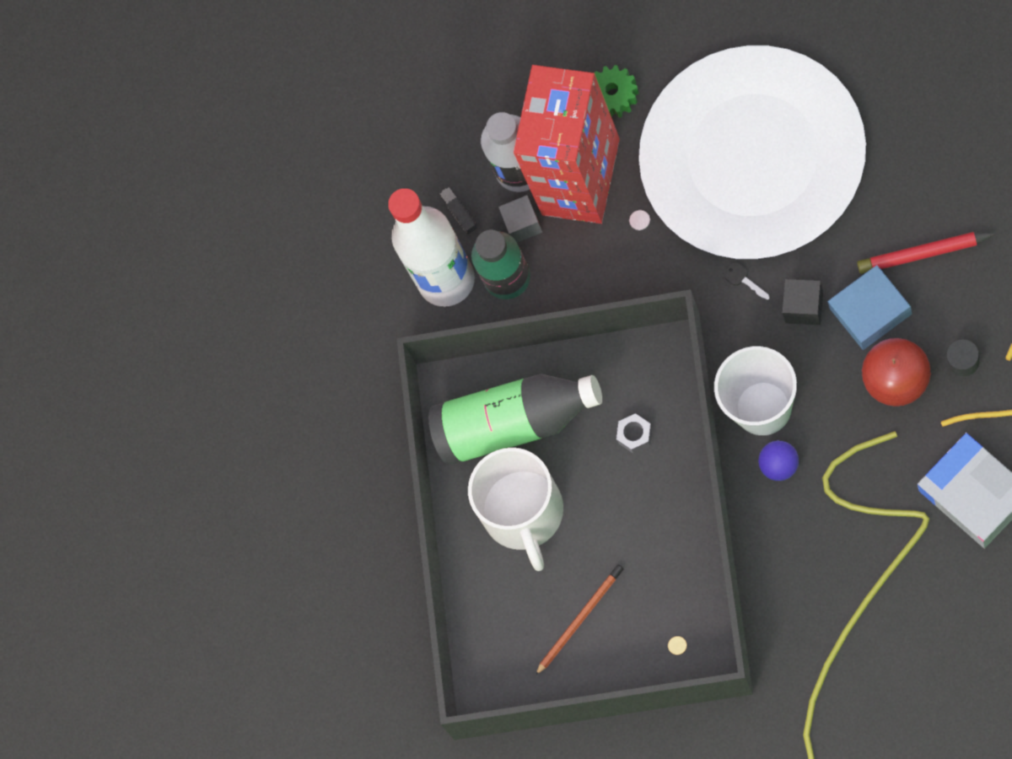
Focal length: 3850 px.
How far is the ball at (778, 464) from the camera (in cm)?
375.1
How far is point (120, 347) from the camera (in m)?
4.00
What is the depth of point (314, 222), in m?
4.01
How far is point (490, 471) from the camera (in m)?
3.85
